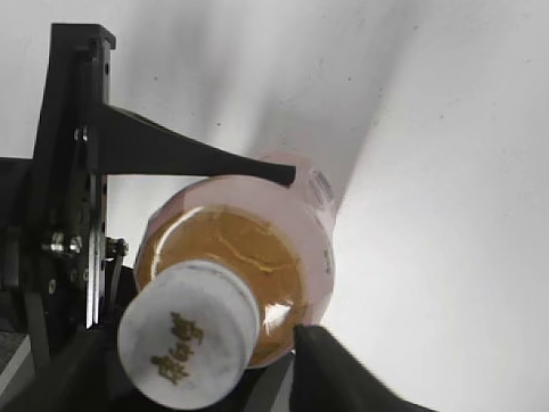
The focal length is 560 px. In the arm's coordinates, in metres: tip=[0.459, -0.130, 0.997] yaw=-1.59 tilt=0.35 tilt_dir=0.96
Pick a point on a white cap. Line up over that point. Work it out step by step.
White cap: pixel (187, 332)
Where the gripper would land: (201, 368)
Error right in the image ~ -0.002 m
Error up in the image ~ 0.009 m
Image right, in the arm's axes = (cos(yaw), sin(yaw)) = (cos(-1.59), sin(-1.59)) = (-0.019, -1.000)
Image up, in the arm's axes = (-sin(yaw), cos(yaw)) = (1.000, -0.019)
Move = error right * image right + error up * image up = -0.002 * (-0.019, -1.000) + 0.009 * (1.000, -0.019) = (0.009, 0.002) m
Target = tip + move = (0.459, -0.130) + (0.009, 0.002) = (0.468, -0.128) m
Length of the move = sqrt(0.009**2 + 0.002**2) = 0.009 m
Lined up already (within 0.02 m)? 0.009 < 0.02, so yes
